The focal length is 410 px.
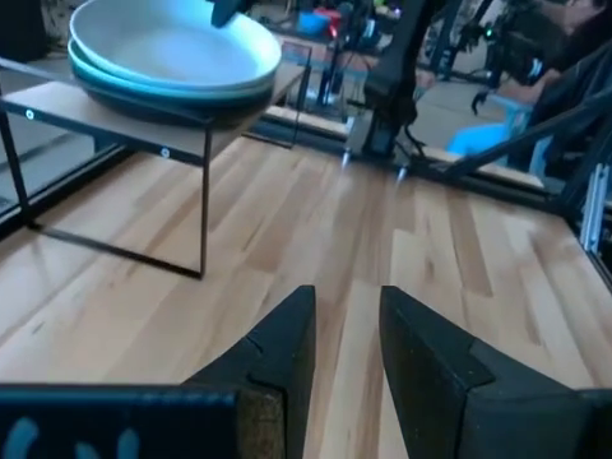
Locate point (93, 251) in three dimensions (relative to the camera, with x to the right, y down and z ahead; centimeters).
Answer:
(-22.9, 2.4, 44.8)

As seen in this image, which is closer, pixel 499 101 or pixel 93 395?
pixel 93 395

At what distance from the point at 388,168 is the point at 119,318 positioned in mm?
550

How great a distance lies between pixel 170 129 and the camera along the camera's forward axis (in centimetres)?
36.9

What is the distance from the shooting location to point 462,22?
202.9cm

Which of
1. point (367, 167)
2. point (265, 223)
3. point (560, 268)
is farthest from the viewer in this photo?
point (367, 167)

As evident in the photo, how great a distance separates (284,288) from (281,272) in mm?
28

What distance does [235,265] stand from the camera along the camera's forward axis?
0.47 meters

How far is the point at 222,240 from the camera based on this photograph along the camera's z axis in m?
0.51

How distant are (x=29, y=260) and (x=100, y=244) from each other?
0.218 feet

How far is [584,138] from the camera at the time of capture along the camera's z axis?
0.77 m

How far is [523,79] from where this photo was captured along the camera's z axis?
164.9 cm

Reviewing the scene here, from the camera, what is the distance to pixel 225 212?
1.835ft

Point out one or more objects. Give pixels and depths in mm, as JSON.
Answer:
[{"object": "shelf", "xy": [97, 121], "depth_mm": 367}]

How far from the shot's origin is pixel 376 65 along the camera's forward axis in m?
0.71

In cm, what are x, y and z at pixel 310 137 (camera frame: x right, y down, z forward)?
(0.9, -17.7, 79.3)

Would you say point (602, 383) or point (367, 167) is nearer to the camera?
point (602, 383)
